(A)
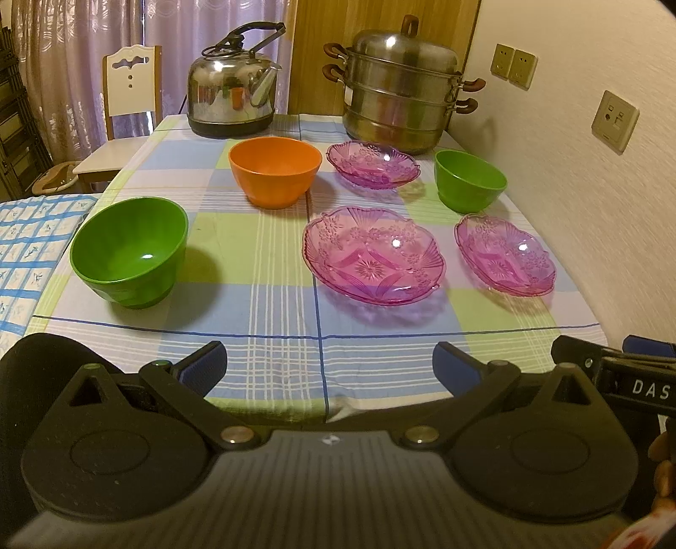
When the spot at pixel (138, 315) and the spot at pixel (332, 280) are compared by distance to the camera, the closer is the spot at pixel (138, 315).
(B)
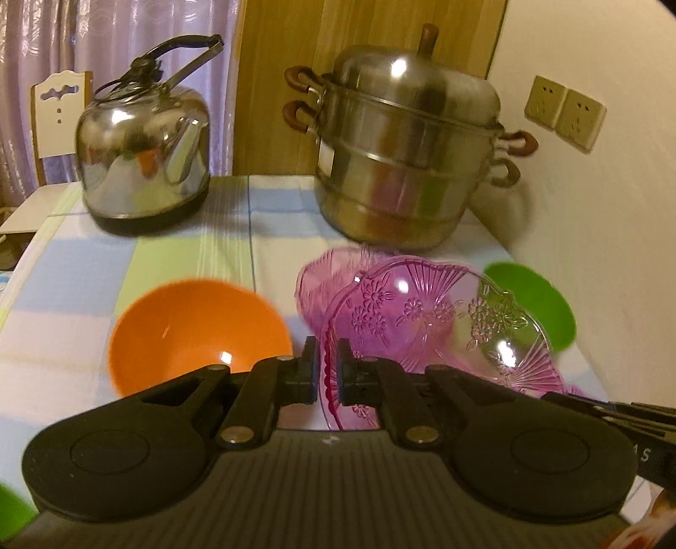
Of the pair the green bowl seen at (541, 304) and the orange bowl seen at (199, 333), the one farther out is the green bowl.
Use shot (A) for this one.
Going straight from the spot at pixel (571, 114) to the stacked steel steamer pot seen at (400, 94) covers 35.9 centimetres.
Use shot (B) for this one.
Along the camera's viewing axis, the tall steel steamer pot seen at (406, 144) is 35.6 centimetres out.
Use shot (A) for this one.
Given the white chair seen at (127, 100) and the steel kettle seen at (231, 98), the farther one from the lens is the white chair.
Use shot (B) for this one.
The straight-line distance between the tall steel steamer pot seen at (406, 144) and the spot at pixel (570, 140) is 31.3 centimetres.
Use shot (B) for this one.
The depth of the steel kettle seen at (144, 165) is 34.7 centimetres.
